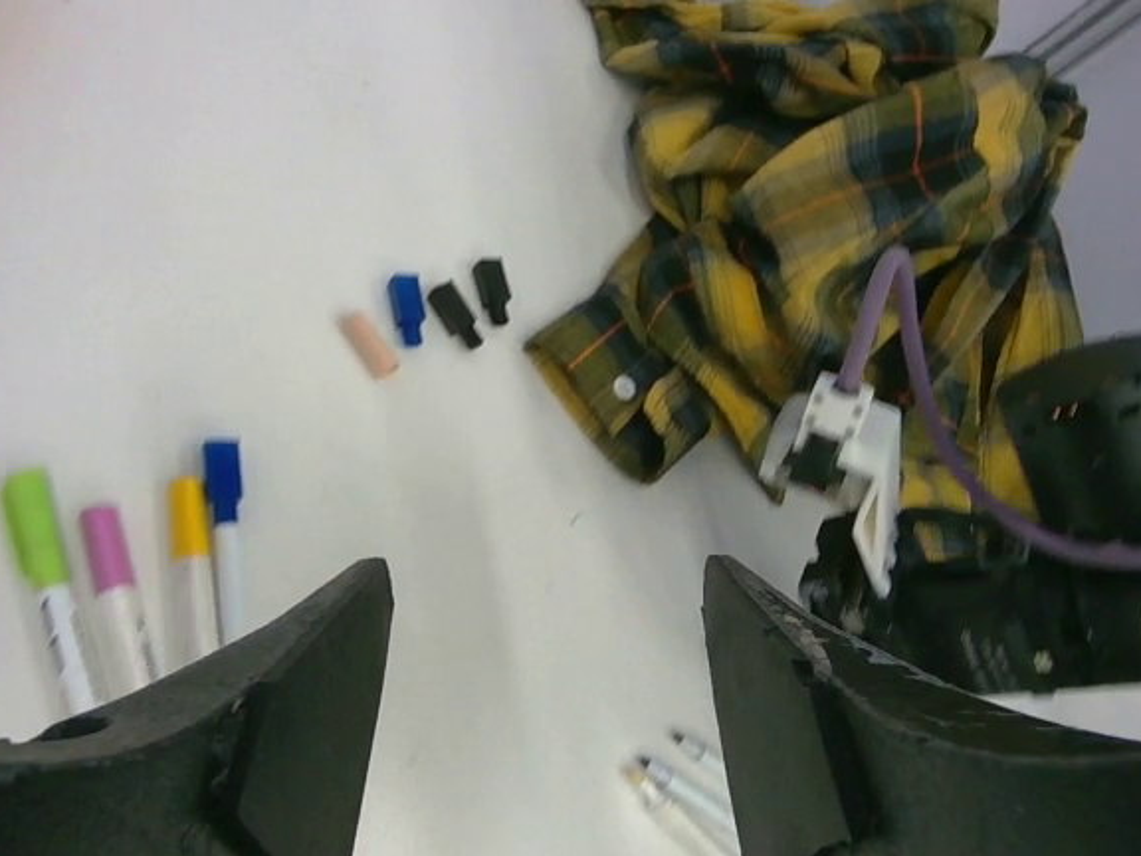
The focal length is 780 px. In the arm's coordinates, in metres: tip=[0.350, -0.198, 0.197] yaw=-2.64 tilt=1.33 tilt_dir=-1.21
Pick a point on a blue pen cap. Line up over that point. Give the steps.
Blue pen cap: at (220, 454)
Going straight down, the gripper lands at: (317, 693)
Offset right in the picture ≈ -0.049 m
Offset up in the picture ≈ 0.083 m
Picture right, in the arm's axes = (cos(yaw), sin(yaw)) = (cos(-2.64), sin(-2.64)) = (-0.877, -0.481)
Picture up, in the arm's axes = (-sin(yaw), cos(yaw)) = (0.481, -0.877)
Move = offset right * picture right + offset up * picture up = -0.049 * (-0.877, -0.481) + 0.083 * (0.481, -0.877) = (0.083, -0.049) m
New position = tip + move = (0.350, -0.198) + (0.083, -0.049) = (0.433, -0.247) m
Distance to move = sqrt(0.083^2 + (-0.049)^2) = 0.096 m
Already lined up (within 0.02 m)? 0.096 >= 0.02, so no
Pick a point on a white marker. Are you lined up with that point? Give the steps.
White marker: at (191, 526)
Going straight down, the gripper lands at: (317, 693)
Offset right in the picture ≈ -0.055 m
Offset up in the picture ≈ 0.054 m
Picture right, in the arm's axes = (cos(yaw), sin(yaw)) = (cos(-2.64), sin(-2.64)) = (-0.877, -0.481)
Picture up, in the arm's axes = (-sin(yaw), cos(yaw)) = (0.481, -0.877)
Move = offset right * picture right + offset up * picture up = -0.055 * (-0.877, -0.481) + 0.054 * (0.481, -0.877) = (0.074, -0.021) m
New position = tip + move = (0.350, -0.198) + (0.074, -0.021) = (0.424, -0.219) m
Distance to move = sqrt(0.074^2 + (-0.021)^2) = 0.077 m
Lined up (within 0.02 m)? 0.077 >= 0.02, so no
